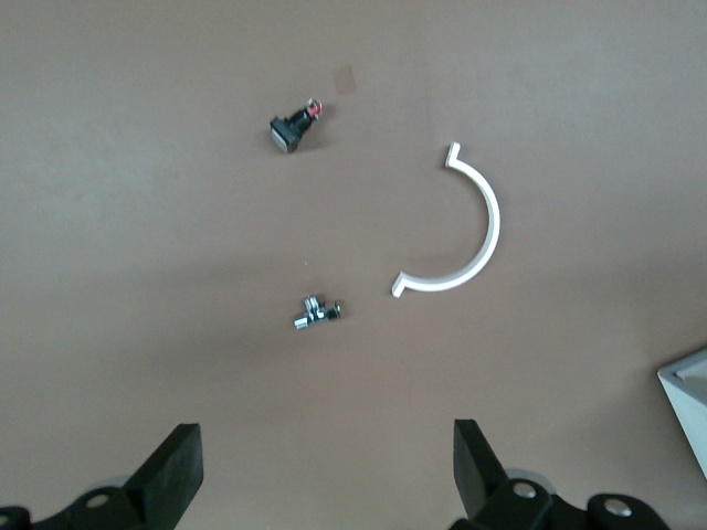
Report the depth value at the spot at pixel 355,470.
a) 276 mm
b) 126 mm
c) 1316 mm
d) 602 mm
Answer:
d)
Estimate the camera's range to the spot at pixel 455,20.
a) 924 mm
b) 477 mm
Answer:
b)
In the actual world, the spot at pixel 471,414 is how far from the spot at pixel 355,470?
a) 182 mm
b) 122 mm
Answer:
a)
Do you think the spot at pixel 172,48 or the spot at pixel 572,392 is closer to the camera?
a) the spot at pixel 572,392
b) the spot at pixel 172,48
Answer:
b)
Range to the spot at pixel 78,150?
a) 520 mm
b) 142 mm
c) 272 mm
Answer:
a)
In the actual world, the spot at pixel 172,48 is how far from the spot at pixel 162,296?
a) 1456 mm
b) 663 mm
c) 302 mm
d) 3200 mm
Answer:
c)
